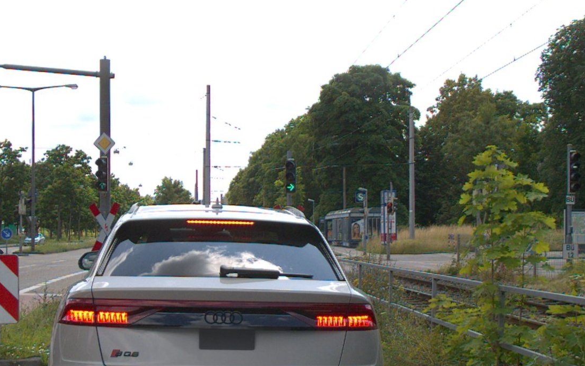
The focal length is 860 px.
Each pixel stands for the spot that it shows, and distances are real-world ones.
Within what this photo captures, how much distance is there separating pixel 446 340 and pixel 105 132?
15.2m

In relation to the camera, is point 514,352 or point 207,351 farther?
point 514,352

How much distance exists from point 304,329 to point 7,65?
1914cm

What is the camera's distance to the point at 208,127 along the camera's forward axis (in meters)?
57.5

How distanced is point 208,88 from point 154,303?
53921mm

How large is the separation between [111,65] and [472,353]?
52.8 ft

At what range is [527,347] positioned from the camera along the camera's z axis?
676cm

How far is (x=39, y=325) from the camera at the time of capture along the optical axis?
1159cm

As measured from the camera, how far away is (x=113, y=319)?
176 inches

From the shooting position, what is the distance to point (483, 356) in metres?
7.92

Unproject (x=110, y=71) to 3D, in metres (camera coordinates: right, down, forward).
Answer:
(-4.70, -2.74, 22.11)

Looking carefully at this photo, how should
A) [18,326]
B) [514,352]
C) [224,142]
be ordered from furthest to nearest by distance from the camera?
1. [224,142]
2. [18,326]
3. [514,352]

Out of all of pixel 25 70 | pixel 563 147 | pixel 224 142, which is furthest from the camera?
pixel 563 147

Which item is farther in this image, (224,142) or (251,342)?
(224,142)

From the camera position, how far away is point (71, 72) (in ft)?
72.2

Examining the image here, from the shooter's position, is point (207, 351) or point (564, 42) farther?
point (564, 42)

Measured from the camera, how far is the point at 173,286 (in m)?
4.46

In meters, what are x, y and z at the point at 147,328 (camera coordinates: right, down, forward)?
(-0.76, 0.73, 4.45)

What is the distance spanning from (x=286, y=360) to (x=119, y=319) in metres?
0.91

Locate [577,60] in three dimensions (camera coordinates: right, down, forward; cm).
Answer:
(2342, -959, 7374)

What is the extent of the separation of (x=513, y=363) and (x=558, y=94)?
231 feet

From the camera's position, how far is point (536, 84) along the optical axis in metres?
76.2

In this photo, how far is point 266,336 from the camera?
4.46 metres
